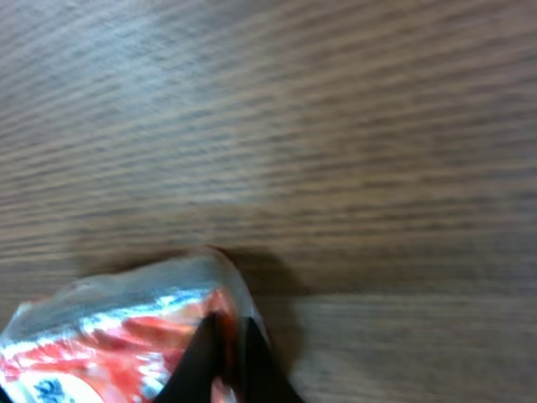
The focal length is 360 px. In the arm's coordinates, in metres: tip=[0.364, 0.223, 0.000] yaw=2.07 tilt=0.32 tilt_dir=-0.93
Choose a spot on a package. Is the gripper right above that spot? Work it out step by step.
Package: at (90, 347)
Where the gripper would land: (242, 302)
Error right in the image ≈ -0.037 m
Error up in the image ≈ -0.008 m
Image right, in the arm's axes = (cos(yaw), sin(yaw)) = (cos(2.07), sin(2.07)) = (-0.479, 0.878)
Image up, in the arm's axes = (-sin(yaw), cos(yaw)) = (-0.878, -0.479)
Move = error right × image right + error up × image up = -0.037 × (-0.479, 0.878) + (-0.008) × (-0.878, -0.479) = (0.025, -0.029) m
New position = tip + move = (0.364, 0.223) + (0.025, -0.029) = (0.389, 0.194) m
Distance to move = √(0.025² + (-0.029)²) = 0.038 m
Lined up (within 0.02 m)? 0.038 ≥ 0.02, so no
